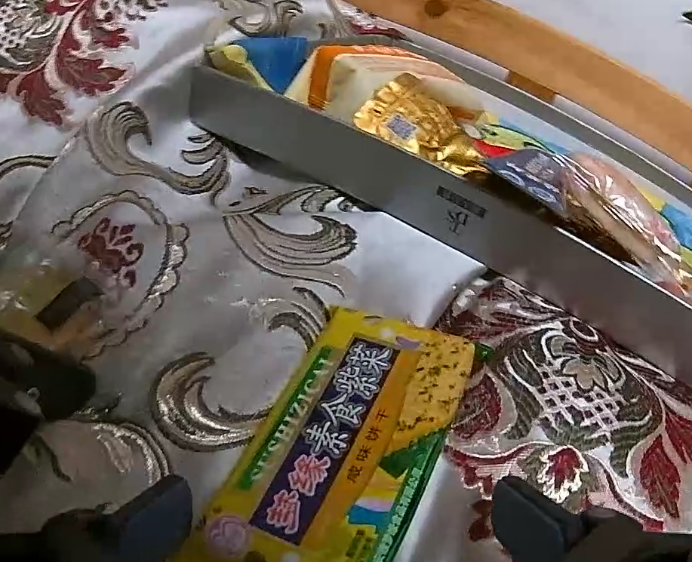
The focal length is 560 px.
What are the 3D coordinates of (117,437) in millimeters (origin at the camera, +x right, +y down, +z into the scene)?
(-69, 46, 154)

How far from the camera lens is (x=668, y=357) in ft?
0.703

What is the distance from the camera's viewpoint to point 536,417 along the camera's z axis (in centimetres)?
17.8

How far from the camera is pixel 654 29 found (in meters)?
0.440

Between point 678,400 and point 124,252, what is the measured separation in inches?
8.91

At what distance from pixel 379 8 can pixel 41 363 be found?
1.492ft

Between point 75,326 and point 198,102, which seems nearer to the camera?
point 75,326

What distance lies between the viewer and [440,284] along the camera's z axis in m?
0.225

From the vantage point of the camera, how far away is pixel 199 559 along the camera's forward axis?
127 mm

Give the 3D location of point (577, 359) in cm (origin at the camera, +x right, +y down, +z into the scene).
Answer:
(8.9, 2.9, 20.0)

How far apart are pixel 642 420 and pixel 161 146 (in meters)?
0.251

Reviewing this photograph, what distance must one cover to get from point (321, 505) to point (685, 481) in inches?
5.46

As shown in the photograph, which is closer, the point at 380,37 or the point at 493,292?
the point at 493,292

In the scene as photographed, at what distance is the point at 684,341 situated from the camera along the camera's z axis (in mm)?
207

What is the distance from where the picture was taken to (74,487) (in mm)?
137

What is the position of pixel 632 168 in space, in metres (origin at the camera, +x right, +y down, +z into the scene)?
(0.235, -0.098, 0.413)

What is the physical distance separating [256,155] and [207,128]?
0.032 m

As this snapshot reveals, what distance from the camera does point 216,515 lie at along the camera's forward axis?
13.6cm

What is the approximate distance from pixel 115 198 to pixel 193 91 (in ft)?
0.341

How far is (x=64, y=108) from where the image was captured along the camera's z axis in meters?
0.257

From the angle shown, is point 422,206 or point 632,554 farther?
point 422,206

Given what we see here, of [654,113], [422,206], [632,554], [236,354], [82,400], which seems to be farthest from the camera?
[654,113]

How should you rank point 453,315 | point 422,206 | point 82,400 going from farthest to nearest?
point 422,206
point 453,315
point 82,400
